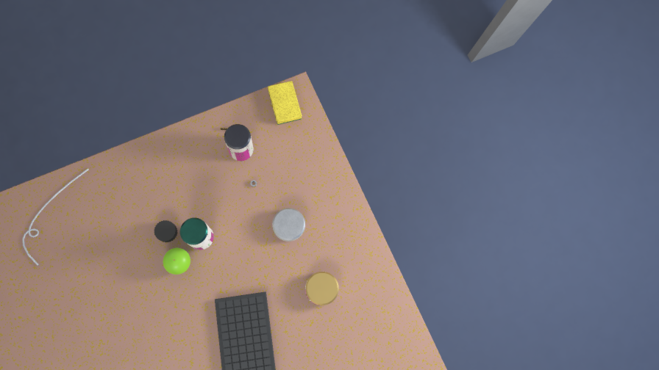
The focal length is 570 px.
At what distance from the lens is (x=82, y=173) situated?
1476 mm

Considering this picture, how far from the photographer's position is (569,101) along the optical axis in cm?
252.0

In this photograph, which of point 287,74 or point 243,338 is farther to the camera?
point 287,74

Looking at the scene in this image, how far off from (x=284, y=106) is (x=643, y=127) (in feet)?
5.95

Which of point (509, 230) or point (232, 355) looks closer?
point (232, 355)

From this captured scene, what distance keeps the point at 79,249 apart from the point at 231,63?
1.23 m

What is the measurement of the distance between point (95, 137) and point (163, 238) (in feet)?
3.59

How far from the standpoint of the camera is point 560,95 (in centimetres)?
252.3

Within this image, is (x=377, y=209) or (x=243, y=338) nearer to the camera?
(x=243, y=338)

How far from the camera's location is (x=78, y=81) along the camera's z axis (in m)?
2.37

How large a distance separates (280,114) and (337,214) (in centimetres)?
31.0

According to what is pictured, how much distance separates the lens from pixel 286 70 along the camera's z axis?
2.45m

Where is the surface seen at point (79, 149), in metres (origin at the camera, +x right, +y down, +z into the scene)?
(-1.020, -0.146, 2.309)

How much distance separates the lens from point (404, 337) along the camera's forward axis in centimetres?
145.2

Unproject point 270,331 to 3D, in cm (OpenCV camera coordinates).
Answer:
(-14.8, 36.8, 141.7)

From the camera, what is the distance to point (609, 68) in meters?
2.57

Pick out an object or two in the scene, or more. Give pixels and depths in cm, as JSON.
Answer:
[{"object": "can", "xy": [321, 288], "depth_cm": 142.8}]

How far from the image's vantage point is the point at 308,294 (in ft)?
4.67
